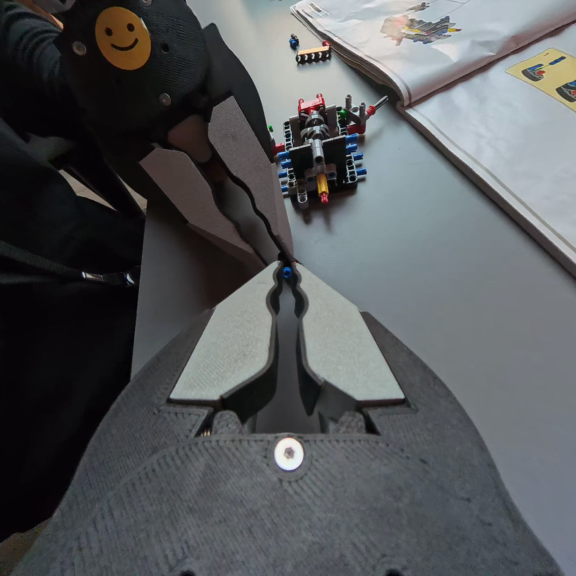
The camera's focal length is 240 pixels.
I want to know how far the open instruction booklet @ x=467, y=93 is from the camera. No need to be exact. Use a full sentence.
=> The estimated depth of the open instruction booklet @ x=467, y=93 from the camera is 20 cm.
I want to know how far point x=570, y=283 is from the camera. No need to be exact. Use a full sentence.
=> The estimated depth of point x=570, y=283 from the camera is 14 cm.
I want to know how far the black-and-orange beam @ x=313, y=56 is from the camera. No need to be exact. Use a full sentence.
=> The estimated depth of the black-and-orange beam @ x=313, y=56 from the camera is 27 cm.
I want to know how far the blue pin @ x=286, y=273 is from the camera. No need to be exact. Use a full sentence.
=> The estimated depth of the blue pin @ x=286, y=273 from the camera is 12 cm.
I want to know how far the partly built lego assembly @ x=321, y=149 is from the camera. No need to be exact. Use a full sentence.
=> The estimated depth of the partly built lego assembly @ x=321, y=149 from the camera is 17 cm.
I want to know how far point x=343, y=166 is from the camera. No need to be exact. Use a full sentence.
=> The estimated depth of point x=343, y=166 from the camera is 18 cm.
